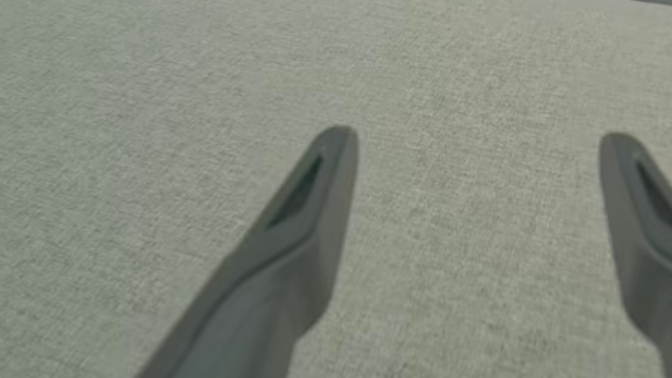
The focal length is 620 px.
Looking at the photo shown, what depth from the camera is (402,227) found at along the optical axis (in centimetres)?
19.8

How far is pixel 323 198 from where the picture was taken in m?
0.090

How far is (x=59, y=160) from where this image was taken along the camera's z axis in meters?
0.256

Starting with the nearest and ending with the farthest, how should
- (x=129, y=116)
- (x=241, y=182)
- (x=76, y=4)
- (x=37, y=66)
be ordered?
(x=241, y=182) < (x=129, y=116) < (x=37, y=66) < (x=76, y=4)

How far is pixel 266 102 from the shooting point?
0.858 feet

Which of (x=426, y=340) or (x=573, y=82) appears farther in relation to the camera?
(x=573, y=82)

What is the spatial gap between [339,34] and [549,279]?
0.172 metres

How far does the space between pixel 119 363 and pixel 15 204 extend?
86 millimetres

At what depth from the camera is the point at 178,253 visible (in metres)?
0.210

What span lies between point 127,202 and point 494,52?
158 mm

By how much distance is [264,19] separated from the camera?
32.4 centimetres

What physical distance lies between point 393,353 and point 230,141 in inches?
4.44

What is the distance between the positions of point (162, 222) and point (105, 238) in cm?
1.7

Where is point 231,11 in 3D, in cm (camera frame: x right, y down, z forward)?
(-5.4, -9.4, 33.7)

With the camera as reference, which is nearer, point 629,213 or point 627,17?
point 629,213

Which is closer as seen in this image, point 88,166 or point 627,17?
point 88,166

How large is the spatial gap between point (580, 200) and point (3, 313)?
0.176 m

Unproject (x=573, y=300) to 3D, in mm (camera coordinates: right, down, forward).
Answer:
(65, 31, 166)

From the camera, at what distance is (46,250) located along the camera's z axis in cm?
22.3

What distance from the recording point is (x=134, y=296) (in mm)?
201

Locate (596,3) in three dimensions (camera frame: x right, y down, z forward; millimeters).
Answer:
(138, -100, 305)

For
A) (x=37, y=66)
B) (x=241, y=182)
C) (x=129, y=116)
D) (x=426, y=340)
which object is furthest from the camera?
(x=37, y=66)

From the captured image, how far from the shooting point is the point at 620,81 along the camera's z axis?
0.236m
